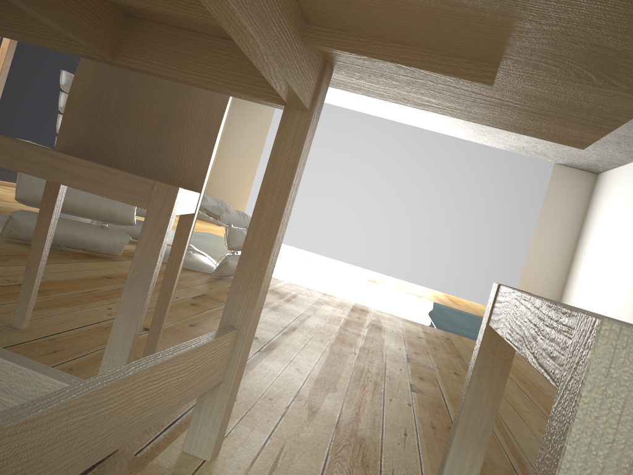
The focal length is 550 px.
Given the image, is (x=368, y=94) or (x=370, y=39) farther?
(x=368, y=94)

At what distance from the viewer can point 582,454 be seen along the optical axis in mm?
286

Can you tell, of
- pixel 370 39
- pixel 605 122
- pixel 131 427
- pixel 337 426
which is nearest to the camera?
pixel 131 427

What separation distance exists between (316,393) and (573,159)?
7649mm

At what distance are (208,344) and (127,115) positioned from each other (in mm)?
688

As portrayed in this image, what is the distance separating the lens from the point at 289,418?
1261 mm

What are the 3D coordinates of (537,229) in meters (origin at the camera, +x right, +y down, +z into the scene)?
(3.45, 0.14, 8.56)

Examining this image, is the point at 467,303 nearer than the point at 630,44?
No

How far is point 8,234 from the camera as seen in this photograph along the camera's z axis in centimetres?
233

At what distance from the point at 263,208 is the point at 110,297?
1.17m

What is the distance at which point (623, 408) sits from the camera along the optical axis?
0.93ft

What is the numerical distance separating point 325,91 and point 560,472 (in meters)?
0.79

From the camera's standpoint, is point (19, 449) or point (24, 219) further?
point (24, 219)

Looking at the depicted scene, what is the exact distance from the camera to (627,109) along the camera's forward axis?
0.76 m

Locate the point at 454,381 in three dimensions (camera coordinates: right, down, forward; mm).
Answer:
(555, 647, 2212)

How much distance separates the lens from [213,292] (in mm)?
2609

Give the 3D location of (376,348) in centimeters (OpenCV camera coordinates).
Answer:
(27, 56, 242)

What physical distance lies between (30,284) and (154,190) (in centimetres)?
62

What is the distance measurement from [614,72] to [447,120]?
298 inches

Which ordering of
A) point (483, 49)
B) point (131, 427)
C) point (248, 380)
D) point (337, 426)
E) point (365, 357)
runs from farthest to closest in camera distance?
point (365, 357) > point (248, 380) > point (337, 426) > point (483, 49) > point (131, 427)

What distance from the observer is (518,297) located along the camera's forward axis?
0.52 meters

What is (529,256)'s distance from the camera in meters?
8.56

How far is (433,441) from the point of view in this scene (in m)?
1.40
